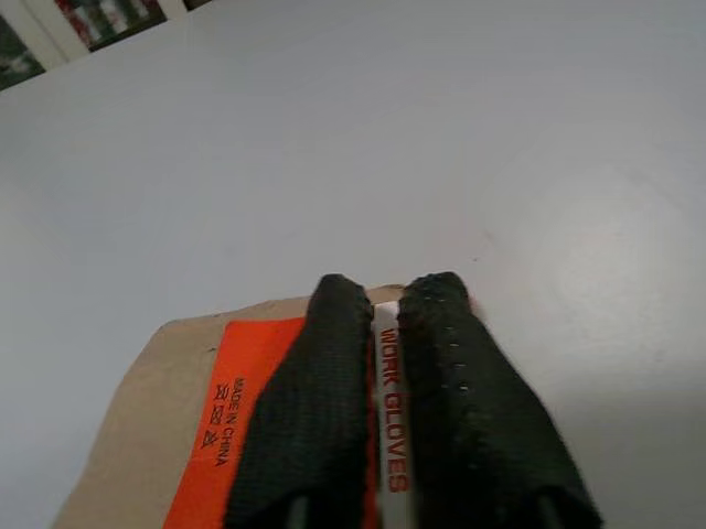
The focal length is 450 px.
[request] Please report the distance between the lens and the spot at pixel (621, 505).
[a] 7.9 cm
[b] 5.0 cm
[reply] a
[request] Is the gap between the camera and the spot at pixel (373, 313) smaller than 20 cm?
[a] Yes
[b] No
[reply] a
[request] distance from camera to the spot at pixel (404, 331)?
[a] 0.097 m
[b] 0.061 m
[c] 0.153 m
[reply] a
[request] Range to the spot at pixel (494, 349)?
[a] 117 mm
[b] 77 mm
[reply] b
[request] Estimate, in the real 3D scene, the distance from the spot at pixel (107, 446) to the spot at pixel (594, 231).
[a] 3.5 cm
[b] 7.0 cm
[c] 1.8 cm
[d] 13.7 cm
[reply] d
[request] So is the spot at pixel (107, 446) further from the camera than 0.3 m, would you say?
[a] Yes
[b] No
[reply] b
